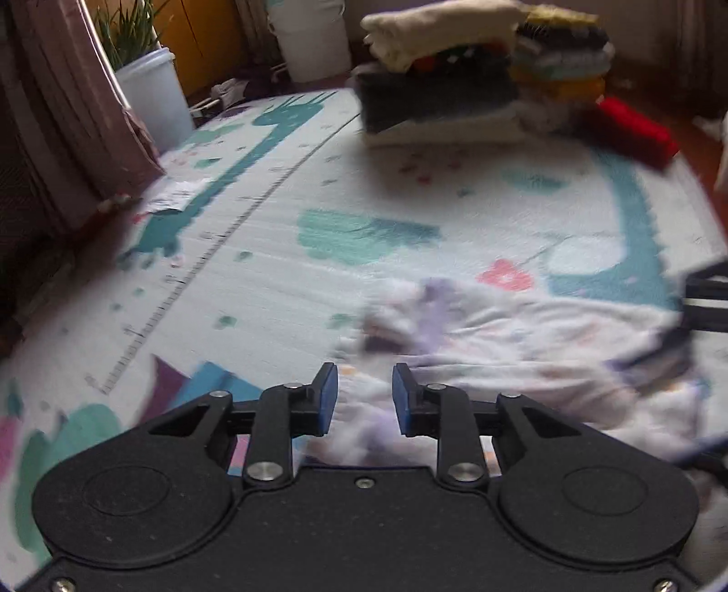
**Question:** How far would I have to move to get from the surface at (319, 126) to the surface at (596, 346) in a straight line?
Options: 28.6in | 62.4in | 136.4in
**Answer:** 28.6in

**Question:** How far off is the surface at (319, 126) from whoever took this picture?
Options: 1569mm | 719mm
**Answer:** 719mm

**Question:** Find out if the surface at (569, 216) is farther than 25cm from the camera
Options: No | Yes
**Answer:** Yes

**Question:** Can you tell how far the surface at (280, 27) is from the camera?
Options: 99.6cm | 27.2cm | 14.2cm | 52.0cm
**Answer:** 99.6cm

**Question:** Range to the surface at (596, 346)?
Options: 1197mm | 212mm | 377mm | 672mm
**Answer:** 212mm

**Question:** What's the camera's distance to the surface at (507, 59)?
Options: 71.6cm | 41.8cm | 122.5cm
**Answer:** 41.8cm

